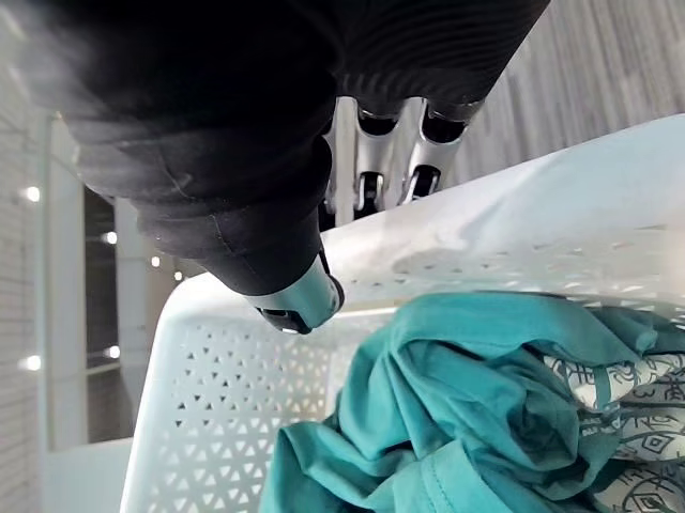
**Question:** What's the z-distance of the spot at pixel (551, 245) from the camera?
**Answer:** 3.4 inches

**Question:** What's the camera depth reading for the spot at pixel (640, 281)?
**Answer:** 4.0 inches

**Question:** How much distance separates the camera from the spot at pixel (532, 268)?
**Answer:** 4.0 inches

**Question:** Where along the depth axis is the spot at pixel (311, 220), counting from the camera?
**Answer:** 2.9 inches

**Question:** Tell which is farther away: the spot at pixel (164, 222) or the spot at pixel (632, 80).
**Answer:** the spot at pixel (632, 80)

**Question:** what depth is the spot at pixel (215, 230) at
**Answer:** 2.4 inches

**Question:** Give me the direct distance from the spot at pixel (215, 230) to the spot at pixel (164, 222).
**Answer:** 0.4 inches

